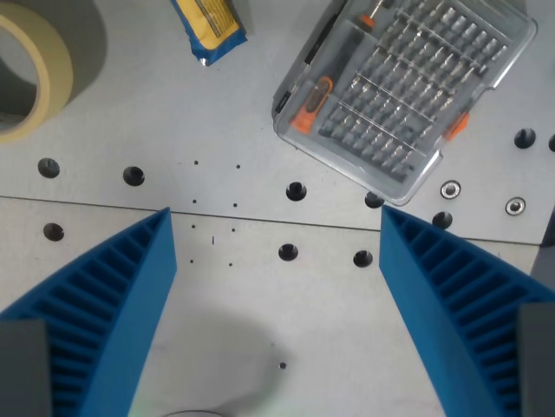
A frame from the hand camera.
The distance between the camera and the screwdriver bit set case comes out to 40.3 cm.
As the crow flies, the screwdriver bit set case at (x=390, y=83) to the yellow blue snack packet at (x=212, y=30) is 13.9 cm.
